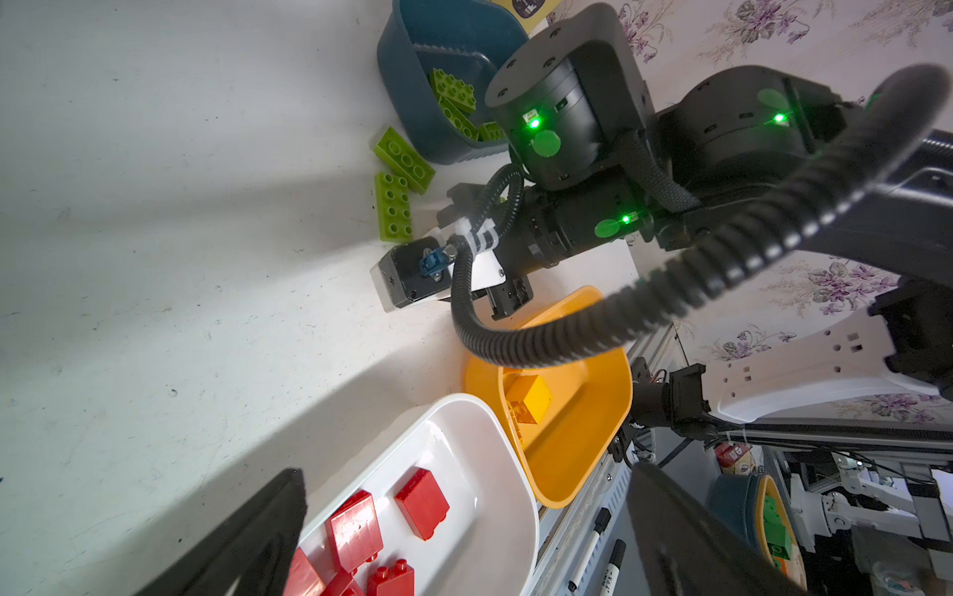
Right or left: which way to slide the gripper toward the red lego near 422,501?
The red lego near 422,501? left.

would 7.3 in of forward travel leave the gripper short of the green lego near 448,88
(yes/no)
yes

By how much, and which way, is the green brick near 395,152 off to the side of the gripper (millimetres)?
Should be 71 mm to the left.

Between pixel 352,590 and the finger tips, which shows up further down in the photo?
In the photo, pixel 352,590 appears further down.

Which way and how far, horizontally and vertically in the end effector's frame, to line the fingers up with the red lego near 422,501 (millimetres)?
Move the gripper 37 mm to the left and 180 mm down.

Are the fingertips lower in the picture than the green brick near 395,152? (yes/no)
Yes.

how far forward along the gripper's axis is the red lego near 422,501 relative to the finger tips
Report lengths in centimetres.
Roughly 11.5 cm.

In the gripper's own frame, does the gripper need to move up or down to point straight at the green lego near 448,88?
Move up.

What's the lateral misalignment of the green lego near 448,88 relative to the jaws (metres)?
Best guess: 0.020 m to the left.

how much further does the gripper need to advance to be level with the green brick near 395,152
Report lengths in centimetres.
30.5 cm.

